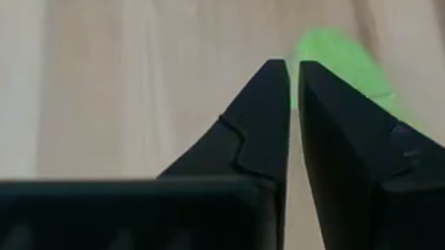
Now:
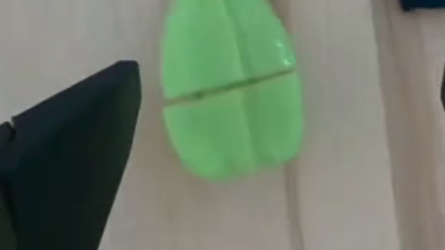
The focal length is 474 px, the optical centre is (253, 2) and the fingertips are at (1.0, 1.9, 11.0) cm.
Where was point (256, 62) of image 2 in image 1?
[364, 87]
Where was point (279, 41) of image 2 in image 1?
[379, 74]
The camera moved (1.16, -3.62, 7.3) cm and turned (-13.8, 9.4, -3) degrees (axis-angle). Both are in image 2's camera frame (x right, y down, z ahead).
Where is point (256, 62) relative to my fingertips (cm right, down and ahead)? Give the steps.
Same point in image 1: (364, 87)
Lens distortion: small
With the camera's turn undone = (364, 87) rotated by (13.8, -9.4, 3) degrees = (282, -25)
Disparity in y = -25 - 62 = -87 px
Pixels from centre = -25 - 2 = -27 px
Depth = (focal length × move down - pixels from centre × move ahead) / disparity = (474 × (-3.62) - (-27) × 7.3) / (-87) = (-1715.88 - (-197.1)) / (-87) = -1518.78 / (-87) = 17.5 cm
Right of the camera = (x - centre x) × depth / focal length = (256 - 253) × 17.5 / 474 = 0.1 cm
Down from the camera = (y - centre y) × depth / focal length = (62 - 2) × 17.5 / 474 = 2.2 cm
From the fingertips = (right, down, depth) - fingertips = (0.1, 2.2, 17.5) - (1.0, 1.9, 11.0) = (-0.9, 0.3, 6.5) cm
Would the fingertips close on that exact spot? no
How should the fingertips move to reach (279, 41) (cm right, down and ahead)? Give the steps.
Same point in image 1: (379, 74)
Lens distortion: small
With the camera's turn undone = (379, 74) rotated by (13.8, -9.4, 3) degrees = (297, -37)
Disparity in y = -37 - 41 = -78 px
Pixels from centre = -37 - 2 = -39 px
Depth = (focal length × move down - pixels from centre × move ahead) / disparity = (474 × (-3.62) - (-39) × 7.3) / (-78) = (-1715.88 - (-284.7)) / (-78) = -1431.18 / (-78) = 18.3 cm
Right of the camera = (x - centre x) × depth / focal length = (279 - 253) × 18.3 / 474 = 1.0 cm
Down from the camera = (y - centre y) × depth / focal length = (41 - 2) × 18.3 / 474 = 1.5 cm
From the fingertips = (right, down, depth) - fingertips = (1.0, 1.5, 18.3) - (1.0, 1.9, 11.0) = (0.0, -0.4, 7.3) cm
Would the fingertips close on that exact spot? no
